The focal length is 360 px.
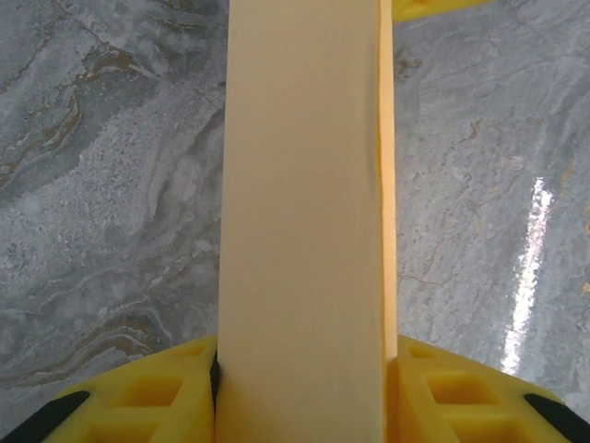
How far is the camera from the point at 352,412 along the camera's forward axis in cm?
7.1

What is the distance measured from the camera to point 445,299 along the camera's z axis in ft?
0.561

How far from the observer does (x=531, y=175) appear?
17.3 centimetres

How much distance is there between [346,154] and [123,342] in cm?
17.0

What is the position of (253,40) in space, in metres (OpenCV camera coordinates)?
(-0.010, -0.040, 0.080)

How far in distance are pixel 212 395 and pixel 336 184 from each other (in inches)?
1.97

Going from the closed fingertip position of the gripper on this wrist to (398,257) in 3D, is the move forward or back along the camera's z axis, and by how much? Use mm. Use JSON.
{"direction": "forward", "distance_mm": 83}

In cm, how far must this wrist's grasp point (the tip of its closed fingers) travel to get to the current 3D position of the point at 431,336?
10.0

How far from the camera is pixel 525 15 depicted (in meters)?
0.182

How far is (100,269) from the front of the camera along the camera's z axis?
0.194 metres

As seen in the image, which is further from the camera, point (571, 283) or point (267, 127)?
point (571, 283)

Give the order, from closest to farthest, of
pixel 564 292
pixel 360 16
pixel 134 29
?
pixel 360 16, pixel 564 292, pixel 134 29

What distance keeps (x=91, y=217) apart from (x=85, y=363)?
78 mm

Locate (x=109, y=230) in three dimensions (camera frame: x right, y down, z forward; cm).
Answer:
(-10.4, 0.4, 19.6)

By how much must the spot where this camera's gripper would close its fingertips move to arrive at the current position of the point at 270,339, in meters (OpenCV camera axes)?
(-0.007, -0.011, -0.019)

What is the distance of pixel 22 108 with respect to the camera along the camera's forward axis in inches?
8.35

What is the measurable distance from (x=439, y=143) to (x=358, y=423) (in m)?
0.147

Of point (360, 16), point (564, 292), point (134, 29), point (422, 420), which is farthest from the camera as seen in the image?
point (134, 29)

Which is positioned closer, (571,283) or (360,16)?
(360,16)

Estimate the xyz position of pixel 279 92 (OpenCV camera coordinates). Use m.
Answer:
(-0.004, -0.028, 0.078)

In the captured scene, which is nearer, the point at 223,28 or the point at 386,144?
the point at 386,144

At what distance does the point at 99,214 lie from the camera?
0.650ft

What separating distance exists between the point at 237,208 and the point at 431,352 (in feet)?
0.174

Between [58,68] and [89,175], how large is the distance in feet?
0.231

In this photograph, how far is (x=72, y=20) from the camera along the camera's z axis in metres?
0.215

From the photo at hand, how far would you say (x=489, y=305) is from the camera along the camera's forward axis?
0.552 feet

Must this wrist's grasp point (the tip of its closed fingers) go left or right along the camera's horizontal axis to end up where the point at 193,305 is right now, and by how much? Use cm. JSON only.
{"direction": "left", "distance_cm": 5.6}
